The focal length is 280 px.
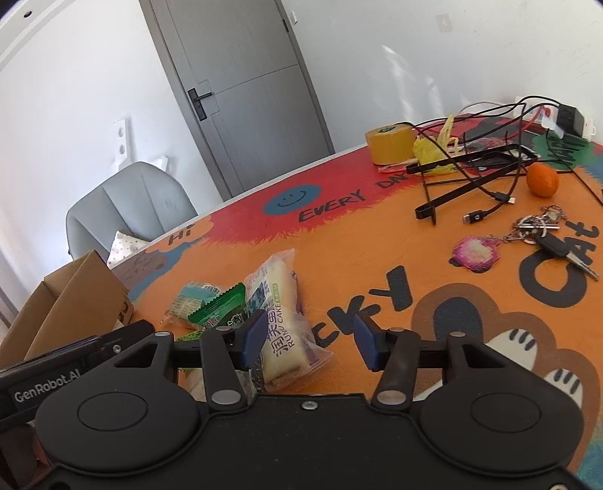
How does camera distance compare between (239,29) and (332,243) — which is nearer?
(332,243)

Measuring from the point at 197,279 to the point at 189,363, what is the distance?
10.68 inches

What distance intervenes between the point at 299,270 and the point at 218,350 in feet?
0.678

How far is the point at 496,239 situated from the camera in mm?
216

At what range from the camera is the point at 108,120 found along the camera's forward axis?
1.384 meters

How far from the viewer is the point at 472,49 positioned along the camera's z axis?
482mm

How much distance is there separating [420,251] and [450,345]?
0.179 m

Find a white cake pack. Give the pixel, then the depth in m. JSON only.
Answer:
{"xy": [281, 302], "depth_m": 0.203}

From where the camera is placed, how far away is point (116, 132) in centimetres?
144.6

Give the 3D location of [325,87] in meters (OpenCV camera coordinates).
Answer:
(0.098, -0.982, 1.511)

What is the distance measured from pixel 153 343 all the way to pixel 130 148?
198.7 cm

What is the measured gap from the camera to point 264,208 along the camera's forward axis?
443mm

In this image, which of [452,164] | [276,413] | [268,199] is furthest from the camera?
[268,199]

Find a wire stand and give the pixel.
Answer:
[471,162]

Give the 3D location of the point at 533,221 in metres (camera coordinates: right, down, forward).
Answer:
(0.210, -0.026, 0.201)

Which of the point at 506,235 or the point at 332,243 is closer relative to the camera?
the point at 506,235

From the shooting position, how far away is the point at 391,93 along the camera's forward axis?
0.952m

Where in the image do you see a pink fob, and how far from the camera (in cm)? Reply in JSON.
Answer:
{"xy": [477, 253], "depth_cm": 21.4}

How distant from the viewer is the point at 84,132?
1347 mm

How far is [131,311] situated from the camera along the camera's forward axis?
0.314 m
